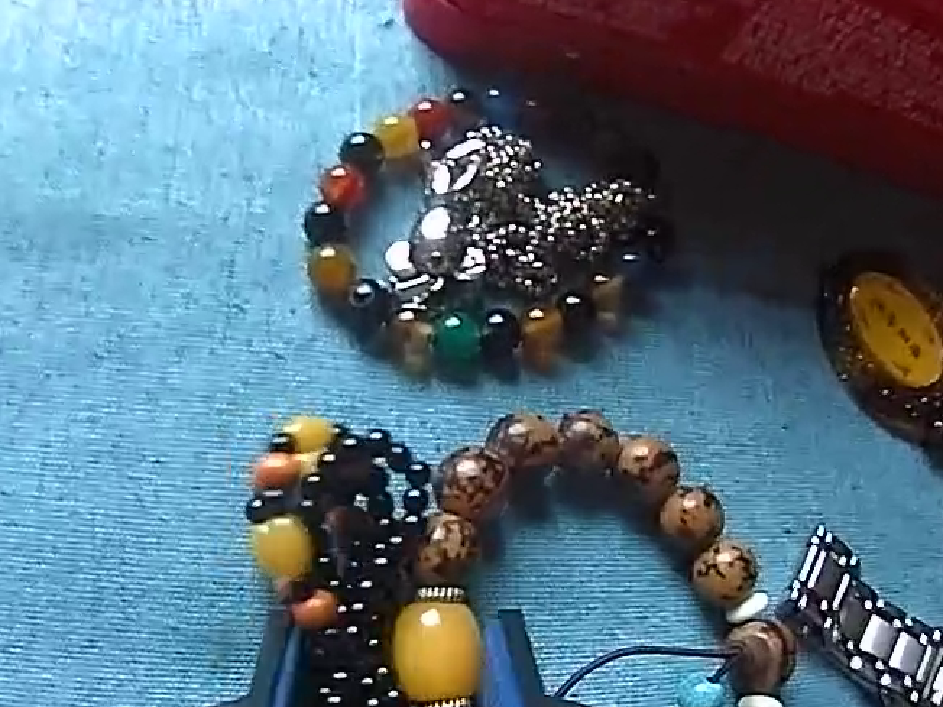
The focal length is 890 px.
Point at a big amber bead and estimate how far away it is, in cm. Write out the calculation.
Pixel: (437, 635)
Opposite edges: (437, 600), (437, 703)
Size in the image = 703 - 600 = 103 px
True size: about 1.4 cm
Distance = focal length * true size / size in the image = 890 * 1.4 / 103 = 12.1 cm
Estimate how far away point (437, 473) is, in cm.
13.6
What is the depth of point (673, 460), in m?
0.142
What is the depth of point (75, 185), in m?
0.139
